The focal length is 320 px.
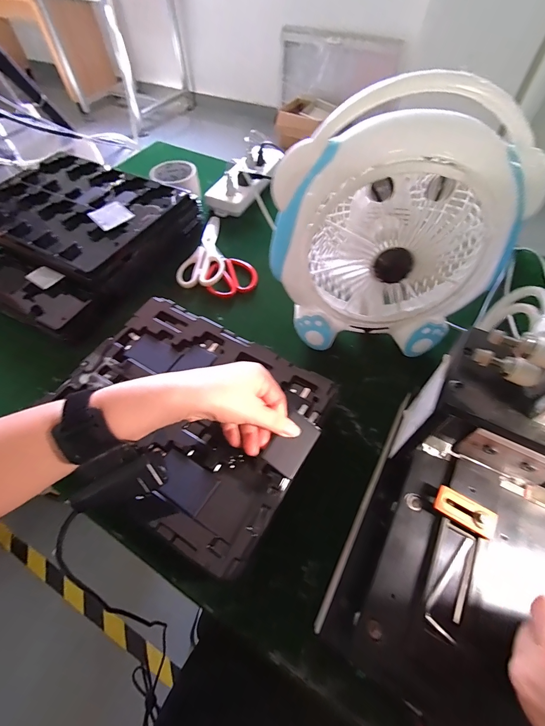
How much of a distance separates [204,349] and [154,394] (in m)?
0.16

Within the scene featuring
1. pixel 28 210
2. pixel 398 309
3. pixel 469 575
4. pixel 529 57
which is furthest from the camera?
pixel 529 57

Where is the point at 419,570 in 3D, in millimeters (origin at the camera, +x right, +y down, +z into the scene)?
(104, 146, 226)

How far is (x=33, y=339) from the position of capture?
45.2cm

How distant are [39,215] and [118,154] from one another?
58.4cm

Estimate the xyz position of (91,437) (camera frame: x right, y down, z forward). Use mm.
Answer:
(-131, 54, 233)

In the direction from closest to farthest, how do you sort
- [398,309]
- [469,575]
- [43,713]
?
[469,575] → [398,309] → [43,713]

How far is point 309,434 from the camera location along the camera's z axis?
1.068 feet

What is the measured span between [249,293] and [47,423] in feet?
1.15

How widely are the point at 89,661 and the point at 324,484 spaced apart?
3.035 ft

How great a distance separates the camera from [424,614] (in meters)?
0.21

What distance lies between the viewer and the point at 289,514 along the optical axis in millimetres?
346

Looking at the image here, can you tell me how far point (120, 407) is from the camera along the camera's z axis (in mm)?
241

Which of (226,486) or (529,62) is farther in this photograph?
(529,62)

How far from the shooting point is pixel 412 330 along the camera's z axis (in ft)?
1.35

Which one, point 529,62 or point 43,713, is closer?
point 43,713

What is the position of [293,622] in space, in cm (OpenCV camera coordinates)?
(1.9, 23.4, 28.9)

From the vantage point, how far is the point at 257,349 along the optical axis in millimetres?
390

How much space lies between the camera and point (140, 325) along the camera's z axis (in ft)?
1.35

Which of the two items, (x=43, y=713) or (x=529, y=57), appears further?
(x=529, y=57)

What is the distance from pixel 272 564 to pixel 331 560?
0.194 ft

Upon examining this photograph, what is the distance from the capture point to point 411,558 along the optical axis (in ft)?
0.76

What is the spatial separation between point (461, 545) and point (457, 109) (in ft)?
1.13
